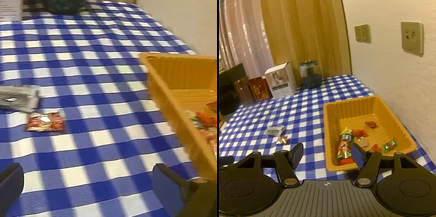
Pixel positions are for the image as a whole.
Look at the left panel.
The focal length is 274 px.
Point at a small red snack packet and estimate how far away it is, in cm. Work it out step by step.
Position in the image: (45, 122)
Endpoints: (27, 122), (64, 122)
Size in the image = 64 − 27 = 37 px
True size ≈ 5.2 cm
Distance = focal length × true size / size in the image = 274 × 5.2 / 37 = 38.5 cm
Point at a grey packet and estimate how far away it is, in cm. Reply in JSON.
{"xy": [11, 97], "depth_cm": 39.0}
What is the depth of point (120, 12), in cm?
79.1
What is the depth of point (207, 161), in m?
0.310
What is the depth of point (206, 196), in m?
0.084
